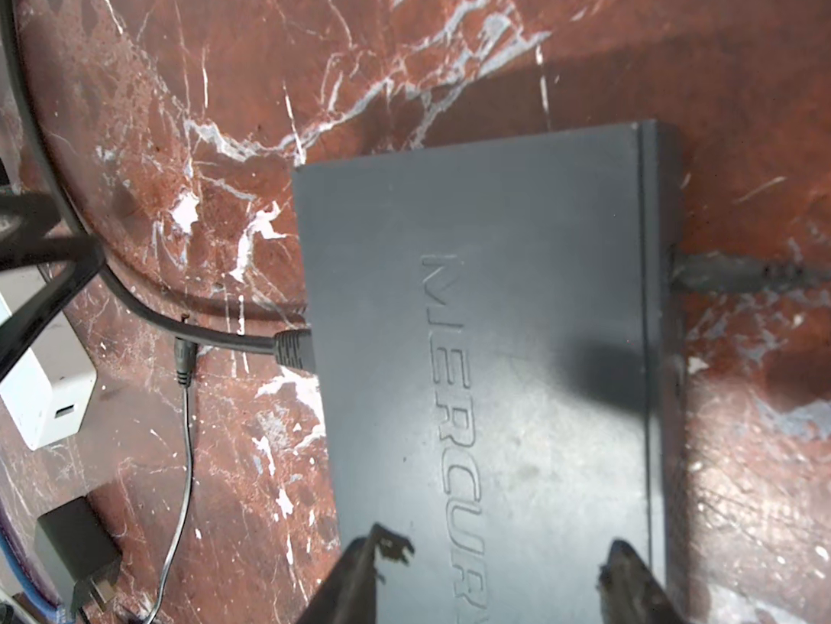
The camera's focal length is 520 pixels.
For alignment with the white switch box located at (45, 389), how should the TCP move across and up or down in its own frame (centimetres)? Aligning the claw with the white switch box located at (45, 389) in the gripper frame takes 23 centimetres left and 9 centimetres down.
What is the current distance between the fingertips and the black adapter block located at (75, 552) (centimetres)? The black adapter block located at (75, 552) is 34 centimetres away.
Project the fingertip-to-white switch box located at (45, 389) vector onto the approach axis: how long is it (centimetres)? Around 16 centimetres to go.
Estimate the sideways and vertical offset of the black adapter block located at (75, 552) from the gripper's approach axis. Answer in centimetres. The in-plane displacement from the gripper axis to the black adapter block located at (75, 552) amounts to 24 centimetres left and 19 centimetres down.
